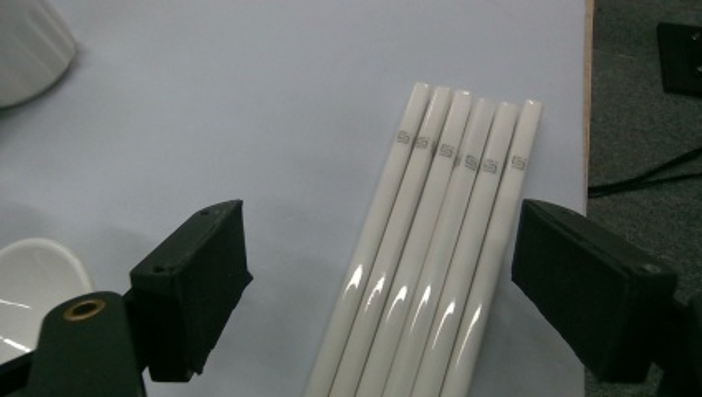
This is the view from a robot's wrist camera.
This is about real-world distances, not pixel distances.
Judging from the image, how far is point 361,346 from point 100,263? Answer in a sentence. -> It's about 9 centimetres.
Is point 494,217 more than 8 centimetres from where the picture was taken? -> Yes
What's the distance to point 201,283 from the camera position? Tell me briefly. -> Estimated at 7 centimetres.
